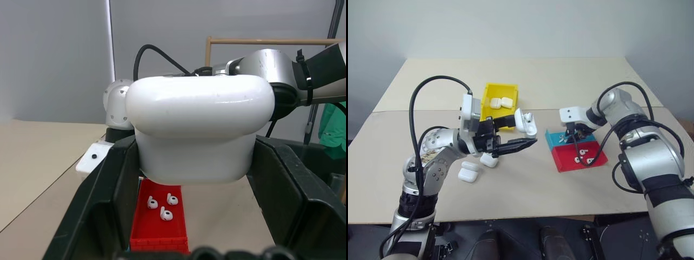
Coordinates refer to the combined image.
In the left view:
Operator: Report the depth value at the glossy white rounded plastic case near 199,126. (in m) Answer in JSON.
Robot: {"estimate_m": 0.073}
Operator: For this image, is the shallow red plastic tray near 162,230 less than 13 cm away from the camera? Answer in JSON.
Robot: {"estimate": false}
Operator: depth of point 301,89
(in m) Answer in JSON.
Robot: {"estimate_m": 0.263}
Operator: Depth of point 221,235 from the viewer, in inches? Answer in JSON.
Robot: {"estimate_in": 10.9}
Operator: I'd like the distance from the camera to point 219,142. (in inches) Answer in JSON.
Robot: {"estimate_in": 3.3}
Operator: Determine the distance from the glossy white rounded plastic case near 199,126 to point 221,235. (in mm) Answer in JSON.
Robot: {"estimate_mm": 251}
